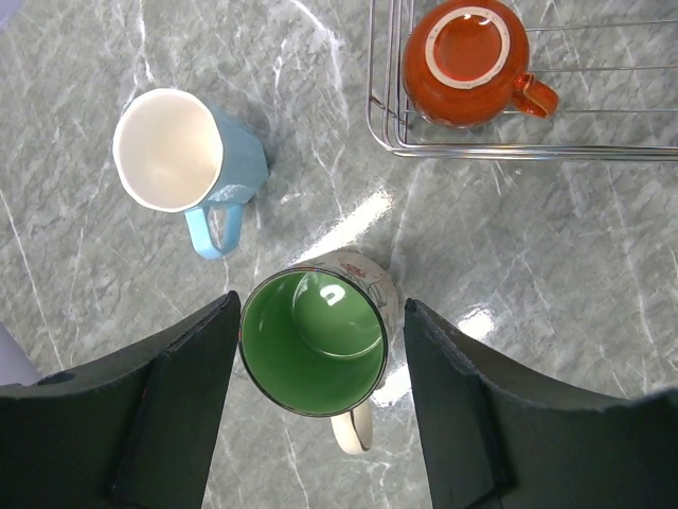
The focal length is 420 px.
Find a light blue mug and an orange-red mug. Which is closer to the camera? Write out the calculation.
Light blue mug: pixel (186, 158), depth ~ 31.6 cm
Orange-red mug: pixel (467, 52), depth ~ 25.6 cm
Compare the depths: 25.6 < 31.6
Closer to the camera: orange-red mug
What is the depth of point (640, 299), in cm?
32.7
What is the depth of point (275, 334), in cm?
32.9
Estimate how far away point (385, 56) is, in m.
0.349
